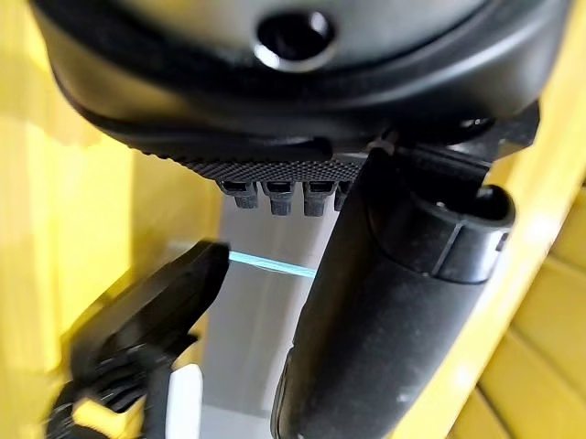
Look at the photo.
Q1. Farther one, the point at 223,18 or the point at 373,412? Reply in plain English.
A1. Seen from the camera, of the point at 223,18 and the point at 373,412 the further one is the point at 373,412.

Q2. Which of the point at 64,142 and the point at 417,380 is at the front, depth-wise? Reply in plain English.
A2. For the point at 64,142 versus the point at 417,380, closer to the camera is the point at 417,380.

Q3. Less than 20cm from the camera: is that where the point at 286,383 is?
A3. Yes

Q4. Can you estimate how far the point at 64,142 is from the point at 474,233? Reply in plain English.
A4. The actual distance between the point at 474,233 and the point at 64,142 is close to 18.1cm.

